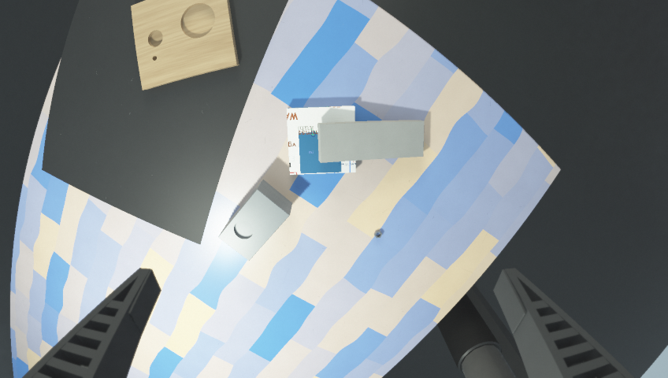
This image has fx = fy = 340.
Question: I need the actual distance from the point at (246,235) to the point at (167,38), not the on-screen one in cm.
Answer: 27cm.

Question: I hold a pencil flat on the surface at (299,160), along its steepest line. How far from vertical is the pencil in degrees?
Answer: 90°.

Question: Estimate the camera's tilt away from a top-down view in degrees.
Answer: 17°.

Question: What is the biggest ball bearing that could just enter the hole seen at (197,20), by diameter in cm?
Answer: 5cm.

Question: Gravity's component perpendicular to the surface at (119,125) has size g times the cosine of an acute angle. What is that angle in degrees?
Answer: 0°.

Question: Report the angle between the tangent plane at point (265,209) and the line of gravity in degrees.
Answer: 90°.

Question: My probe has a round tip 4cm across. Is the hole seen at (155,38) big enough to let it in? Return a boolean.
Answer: False

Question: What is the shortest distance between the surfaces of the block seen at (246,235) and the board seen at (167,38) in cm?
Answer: 15cm.

